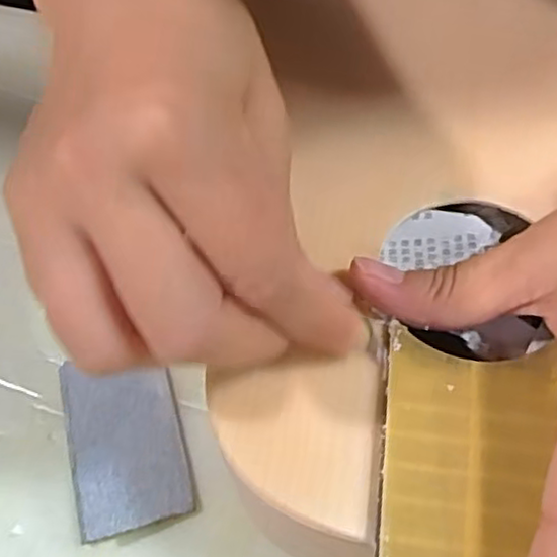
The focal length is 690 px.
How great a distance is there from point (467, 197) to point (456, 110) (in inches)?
1.60

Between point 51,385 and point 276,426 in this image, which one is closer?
point 276,426

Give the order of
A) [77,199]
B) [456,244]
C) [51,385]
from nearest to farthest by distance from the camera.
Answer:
1. [77,199]
2. [456,244]
3. [51,385]

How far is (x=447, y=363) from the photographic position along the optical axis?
0.191m

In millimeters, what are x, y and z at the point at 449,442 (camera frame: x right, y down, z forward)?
(44, 43, 177)

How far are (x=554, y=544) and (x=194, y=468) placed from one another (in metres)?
0.146

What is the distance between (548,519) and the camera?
0.149 meters

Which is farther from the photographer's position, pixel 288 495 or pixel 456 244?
pixel 456 244

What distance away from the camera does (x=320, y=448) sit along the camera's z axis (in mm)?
185

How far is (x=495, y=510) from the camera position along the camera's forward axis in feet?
0.549

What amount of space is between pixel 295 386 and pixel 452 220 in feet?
0.252

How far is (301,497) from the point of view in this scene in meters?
0.179

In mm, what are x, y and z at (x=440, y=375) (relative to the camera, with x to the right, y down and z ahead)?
(45, 27, 189)

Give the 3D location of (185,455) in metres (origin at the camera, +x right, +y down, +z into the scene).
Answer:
(-0.035, 0.067, 0.262)

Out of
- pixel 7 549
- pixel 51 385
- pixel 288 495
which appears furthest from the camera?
pixel 51 385

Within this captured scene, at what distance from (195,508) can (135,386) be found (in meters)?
0.056

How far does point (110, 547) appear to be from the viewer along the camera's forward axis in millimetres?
248

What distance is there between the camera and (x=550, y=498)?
0.151 metres

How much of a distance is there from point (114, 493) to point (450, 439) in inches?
5.19

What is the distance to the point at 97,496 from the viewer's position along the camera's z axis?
0.251 metres

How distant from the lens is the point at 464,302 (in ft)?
0.626

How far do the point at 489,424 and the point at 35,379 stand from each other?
0.190 meters

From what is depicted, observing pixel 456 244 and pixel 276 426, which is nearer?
pixel 276 426
